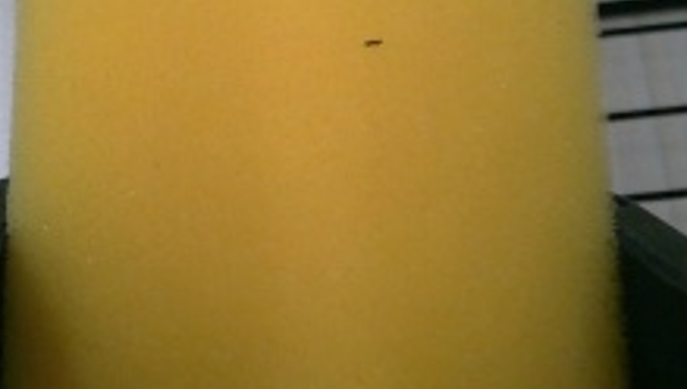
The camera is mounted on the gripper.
From where this photo was taken, how far away is pixel (537, 337)?

8.1 cm

Tell me which of pixel (663, 315) and pixel (679, 48) is more distant from the lens.

pixel (679, 48)

What's the straight distance from pixel (679, 48) over to pixel (537, 337)?

13.9 cm

Pixel (663, 315) from pixel (578, 233), distance?

1.1 cm

What's the camera depth reading for pixel (528, 280)?

8.1 cm

distance camera pixel (638, 324)

8.2 cm

Give me the depth of pixel (578, 233).

8.3 cm

